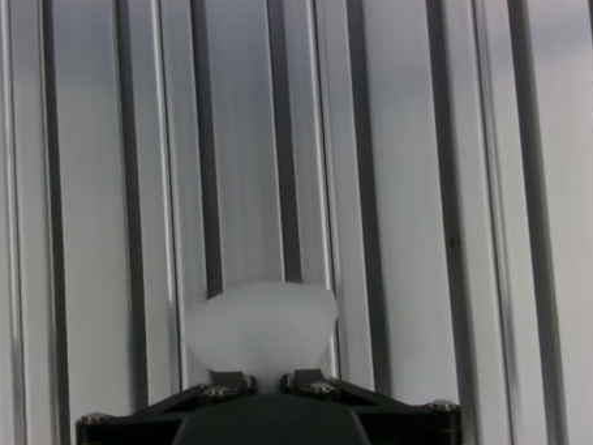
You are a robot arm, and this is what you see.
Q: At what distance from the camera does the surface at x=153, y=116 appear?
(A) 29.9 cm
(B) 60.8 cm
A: A
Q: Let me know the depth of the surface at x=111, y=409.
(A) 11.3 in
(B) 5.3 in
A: A
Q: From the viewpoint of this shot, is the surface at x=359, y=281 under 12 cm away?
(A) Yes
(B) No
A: B
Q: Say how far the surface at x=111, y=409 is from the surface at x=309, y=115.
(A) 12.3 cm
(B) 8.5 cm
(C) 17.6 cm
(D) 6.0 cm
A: C
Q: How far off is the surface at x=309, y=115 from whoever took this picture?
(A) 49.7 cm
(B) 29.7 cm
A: B
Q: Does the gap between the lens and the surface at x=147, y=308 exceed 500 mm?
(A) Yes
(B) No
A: B
